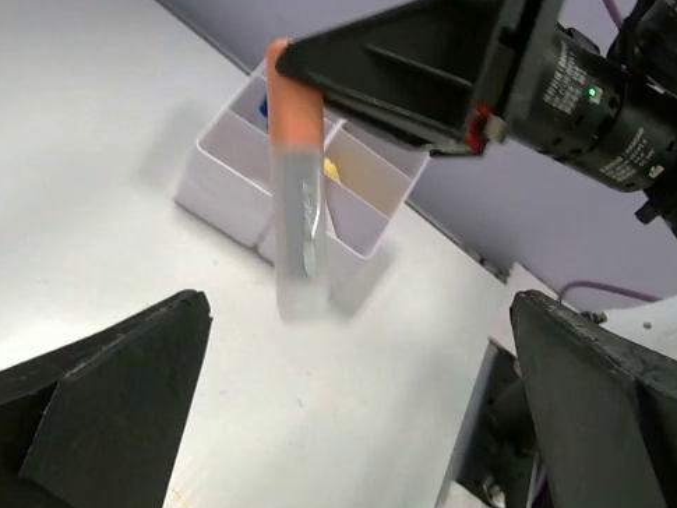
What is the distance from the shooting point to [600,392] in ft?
0.288

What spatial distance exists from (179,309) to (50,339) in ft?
0.987

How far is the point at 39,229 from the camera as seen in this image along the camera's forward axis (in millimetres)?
436

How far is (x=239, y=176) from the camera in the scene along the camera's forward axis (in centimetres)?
48.3

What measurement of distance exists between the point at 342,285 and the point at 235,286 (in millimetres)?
102

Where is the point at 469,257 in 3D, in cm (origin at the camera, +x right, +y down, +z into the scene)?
(18.0, 0.5, 73.4)

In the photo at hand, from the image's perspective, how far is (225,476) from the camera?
38.2 centimetres

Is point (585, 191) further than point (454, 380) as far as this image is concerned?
Yes

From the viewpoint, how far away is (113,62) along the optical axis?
0.621 meters

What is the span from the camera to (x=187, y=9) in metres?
0.818

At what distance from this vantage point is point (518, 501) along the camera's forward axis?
1.604ft

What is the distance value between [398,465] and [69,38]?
0.558m

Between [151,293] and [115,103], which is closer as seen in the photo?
[151,293]

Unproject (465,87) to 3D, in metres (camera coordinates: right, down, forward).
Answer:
(0.054, -0.070, 0.224)

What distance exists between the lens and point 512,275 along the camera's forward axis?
0.749 meters

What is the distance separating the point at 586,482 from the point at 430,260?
0.595 m

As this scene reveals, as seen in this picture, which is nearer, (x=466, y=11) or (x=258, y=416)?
(x=466, y=11)

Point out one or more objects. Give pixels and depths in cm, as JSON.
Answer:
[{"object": "tube", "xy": [299, 212], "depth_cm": 22.6}, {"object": "joined white containers", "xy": [225, 162], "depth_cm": 52.6}]
